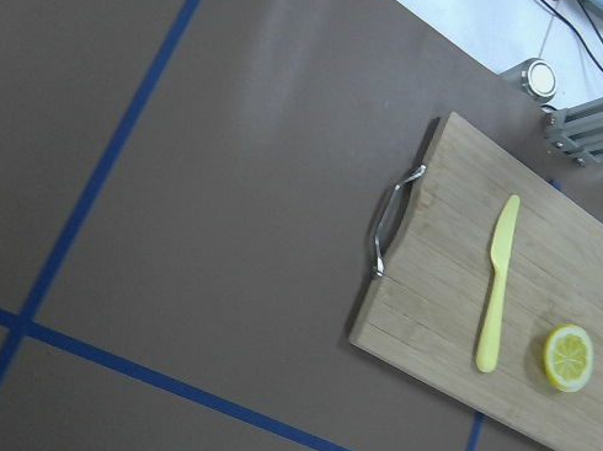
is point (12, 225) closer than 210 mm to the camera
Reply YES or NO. NO
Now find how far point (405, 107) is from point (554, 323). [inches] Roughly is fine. about 10 in
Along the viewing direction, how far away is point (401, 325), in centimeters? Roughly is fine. about 50 cm
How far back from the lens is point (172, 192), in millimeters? about 446 mm
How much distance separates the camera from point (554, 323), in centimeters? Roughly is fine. about 57 cm
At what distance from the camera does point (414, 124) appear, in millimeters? about 542 mm
